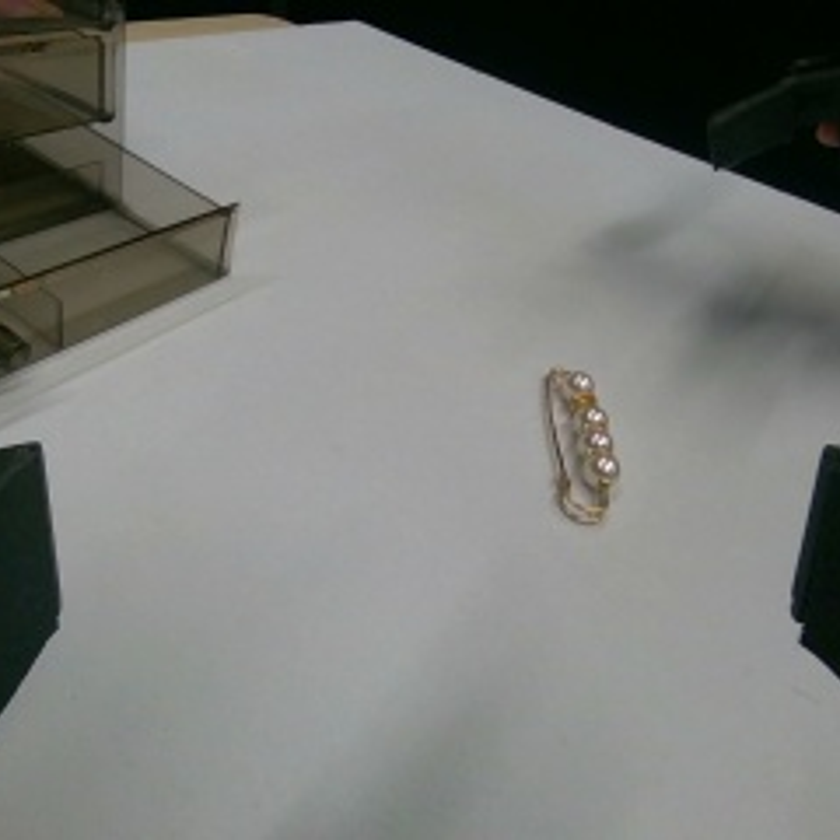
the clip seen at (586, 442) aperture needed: 2 centimetres
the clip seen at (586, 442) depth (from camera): 25 centimetres
